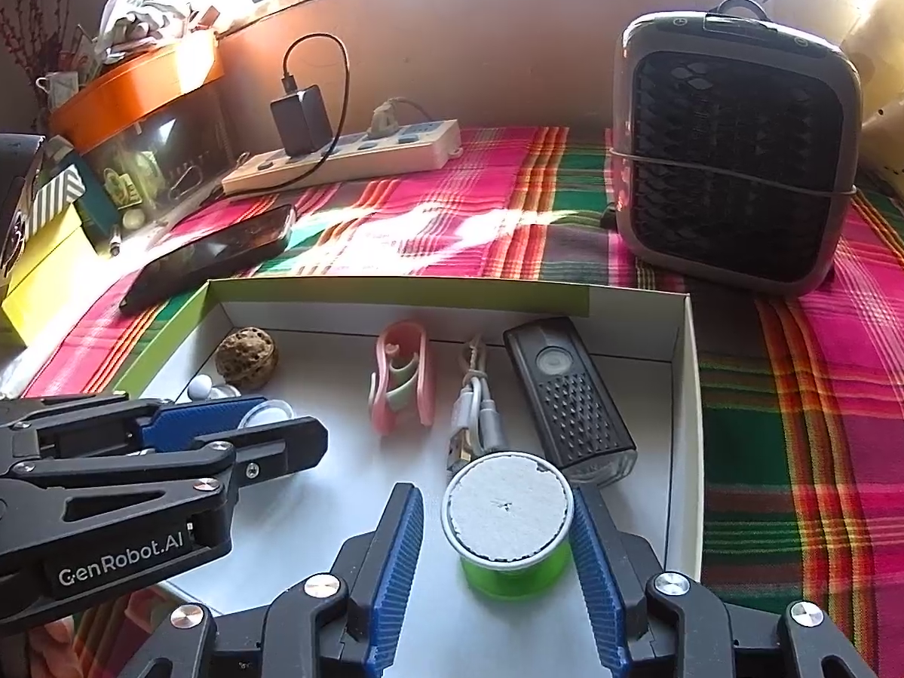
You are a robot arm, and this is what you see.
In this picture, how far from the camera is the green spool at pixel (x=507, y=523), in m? About 0.11 m.
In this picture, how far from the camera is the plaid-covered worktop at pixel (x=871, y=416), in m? About 0.15 m.
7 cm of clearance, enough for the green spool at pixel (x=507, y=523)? yep
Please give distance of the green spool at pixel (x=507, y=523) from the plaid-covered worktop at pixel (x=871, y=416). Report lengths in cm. It comes to 16 cm.
